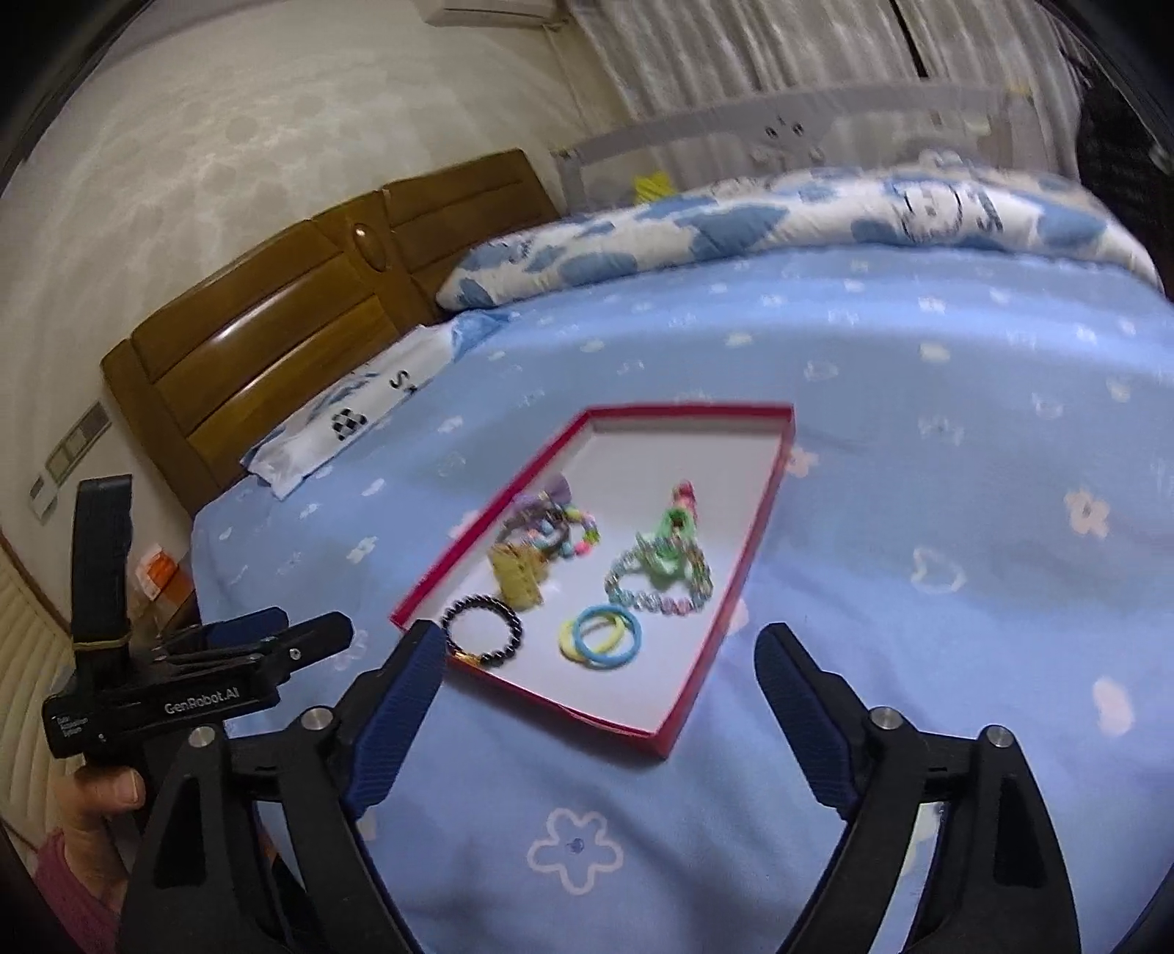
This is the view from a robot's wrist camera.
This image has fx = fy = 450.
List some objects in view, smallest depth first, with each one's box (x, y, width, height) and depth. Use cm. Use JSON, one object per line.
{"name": "colorful bead bracelet", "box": [604, 536, 109, 80], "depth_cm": 25.6}
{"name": "black bead bracelet", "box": [440, 594, 83, 74], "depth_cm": 30.3}
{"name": "colorful bead bracelet", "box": [497, 500, 103, 58], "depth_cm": 34.8}
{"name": "purple scrunchie", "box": [506, 473, 66, 48], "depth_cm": 37.0}
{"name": "red and white box", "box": [391, 404, 404, 354], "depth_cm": 40.1}
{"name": "white and blue pillow", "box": [241, 314, 243, 186], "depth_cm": 80.7}
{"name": "wooden headboard", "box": [101, 150, 455, 365], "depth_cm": 92.2}

